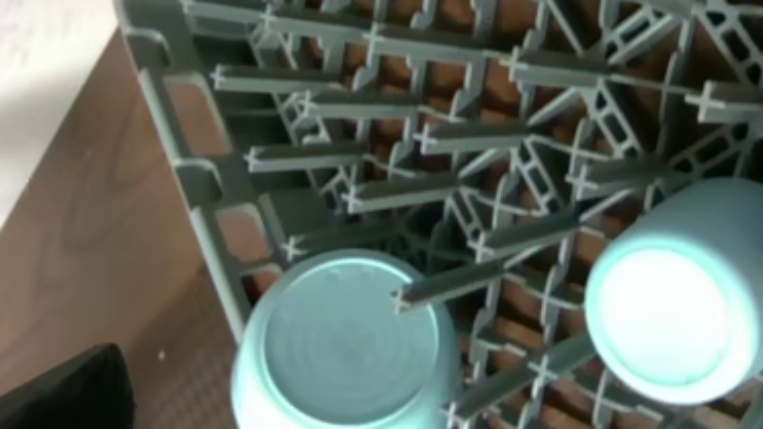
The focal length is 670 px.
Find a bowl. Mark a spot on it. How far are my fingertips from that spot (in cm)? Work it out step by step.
Where the fingertips would meet: at (480, 399), depth ~ 9.5 cm
Bowl: at (341, 374), depth ~ 30.3 cm
Forward = object depth - fingertip depth = 30.3 - 9.5 = 20.8 cm
Right of the fingertips ~ -6.4 cm
Down from the fingertips ~ 6.5 cm
Distance = sqrt(forward**2 + right**2 + down**2) = sqrt(20.8**2 + (-6.4)**2 + 6.5**2) = 22.7 cm
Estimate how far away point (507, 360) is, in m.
0.367
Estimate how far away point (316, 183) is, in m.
0.436
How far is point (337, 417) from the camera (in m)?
0.290
